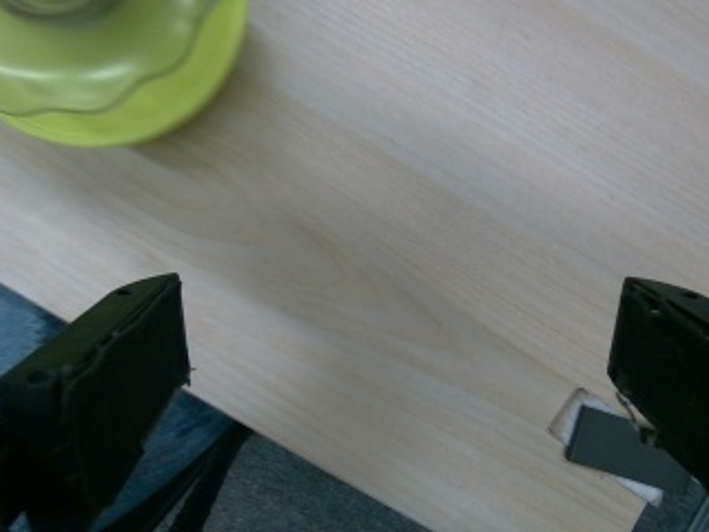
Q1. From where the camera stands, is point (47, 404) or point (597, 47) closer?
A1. Point (47, 404).

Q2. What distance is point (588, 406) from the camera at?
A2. 17.2 centimeters.

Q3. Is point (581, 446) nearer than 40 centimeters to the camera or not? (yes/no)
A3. Yes.

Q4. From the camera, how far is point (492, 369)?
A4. 17.1 centimeters.

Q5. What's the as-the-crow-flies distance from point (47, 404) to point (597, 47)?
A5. 19.4 centimeters.

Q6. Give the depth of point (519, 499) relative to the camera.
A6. 17.2 centimeters.

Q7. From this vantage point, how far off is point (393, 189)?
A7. 17.0 centimeters.

